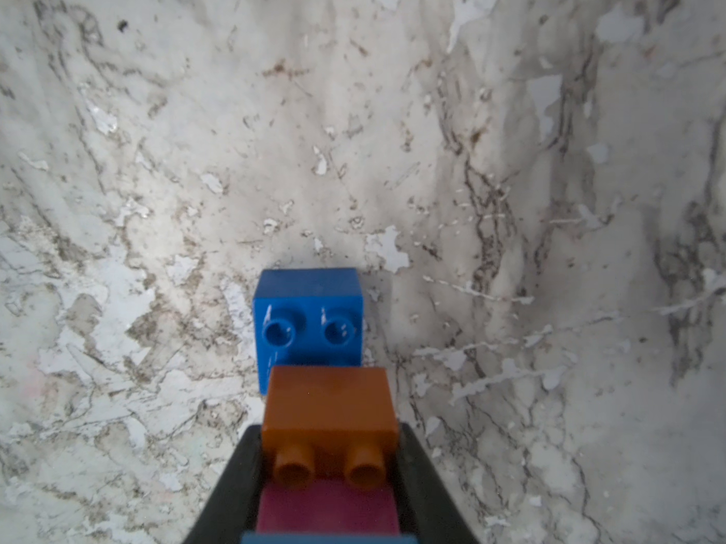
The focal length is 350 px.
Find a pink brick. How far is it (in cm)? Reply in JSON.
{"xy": [325, 505], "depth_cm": 7.2}
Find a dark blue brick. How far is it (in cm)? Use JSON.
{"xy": [310, 318], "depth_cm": 9.7}
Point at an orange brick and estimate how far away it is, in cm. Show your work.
Location: (327, 404)
Edge pixels: (263, 424), (397, 427)
Size in pixels = sqrt((397 - 263)**2 + (427 - 424)**2) = 134 px
Physical size ~ 2.9 cm
Distance = focal length * physical size / size in pixels = 350 * 2.9 / 134 = 7.6 cm
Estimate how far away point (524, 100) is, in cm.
9.9
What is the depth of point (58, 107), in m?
0.097
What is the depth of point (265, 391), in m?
0.104
